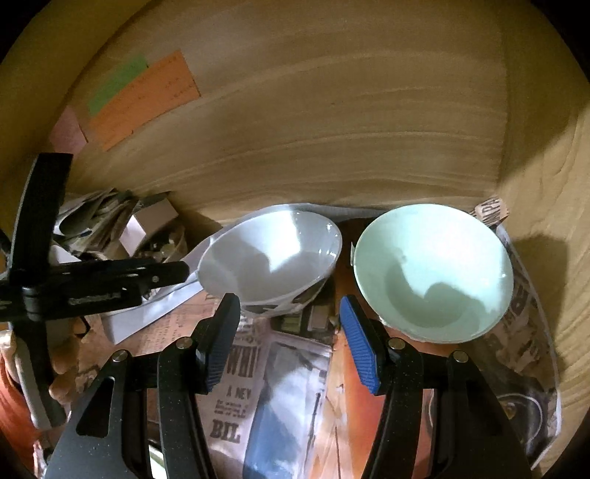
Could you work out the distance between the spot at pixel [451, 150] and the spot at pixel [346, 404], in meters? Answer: 0.246 m
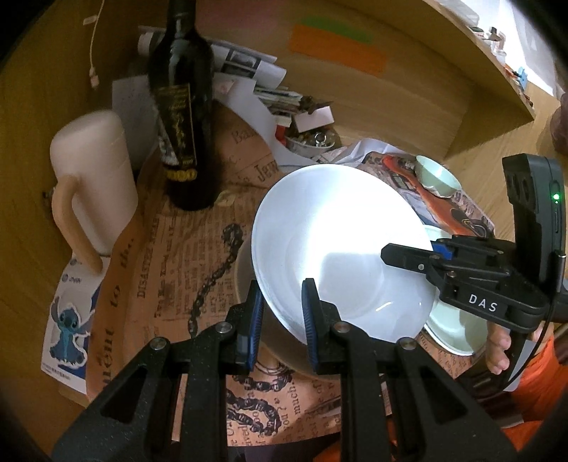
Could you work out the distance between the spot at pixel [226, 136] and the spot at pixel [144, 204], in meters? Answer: 0.133 m
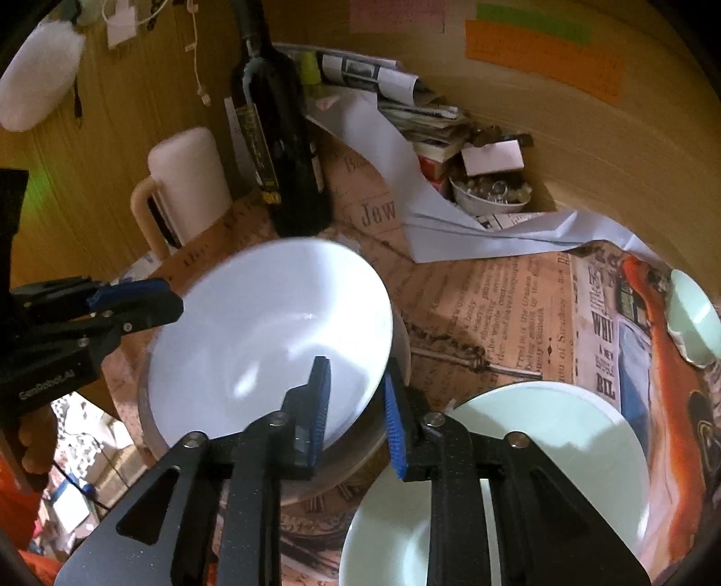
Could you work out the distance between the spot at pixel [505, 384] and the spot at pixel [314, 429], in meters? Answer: 0.150 m
